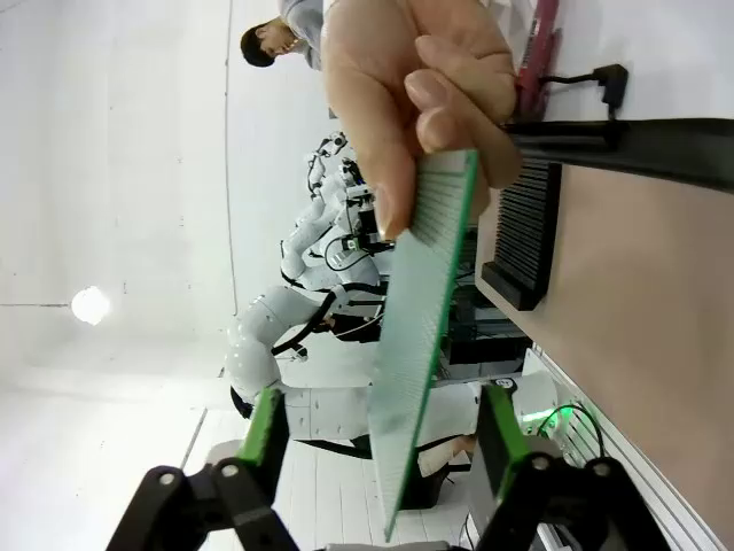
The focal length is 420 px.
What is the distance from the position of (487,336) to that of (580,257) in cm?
177.8

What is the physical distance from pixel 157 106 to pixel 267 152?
1507mm

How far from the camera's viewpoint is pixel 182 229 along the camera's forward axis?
478.4 centimetres

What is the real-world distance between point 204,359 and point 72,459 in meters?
2.177

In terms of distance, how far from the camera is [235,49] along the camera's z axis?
4.102m

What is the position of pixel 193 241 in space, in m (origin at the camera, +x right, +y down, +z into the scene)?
(-2.215, -0.540, 4.872)

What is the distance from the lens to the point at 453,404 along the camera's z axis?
819 mm

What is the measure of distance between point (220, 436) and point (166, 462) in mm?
594

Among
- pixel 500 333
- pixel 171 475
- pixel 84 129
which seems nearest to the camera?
pixel 171 475

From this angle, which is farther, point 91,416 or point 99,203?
point 99,203

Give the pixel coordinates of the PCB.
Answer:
(419, 333)

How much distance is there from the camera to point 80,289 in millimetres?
4738

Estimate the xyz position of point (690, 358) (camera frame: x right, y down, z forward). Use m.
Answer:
(0.318, 0.073, 0.313)

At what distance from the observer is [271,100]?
4.414 m

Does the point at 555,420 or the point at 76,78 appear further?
the point at 76,78

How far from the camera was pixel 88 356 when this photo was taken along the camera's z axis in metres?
4.495

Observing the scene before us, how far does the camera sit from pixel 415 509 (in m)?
2.650

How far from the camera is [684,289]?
12.90 inches
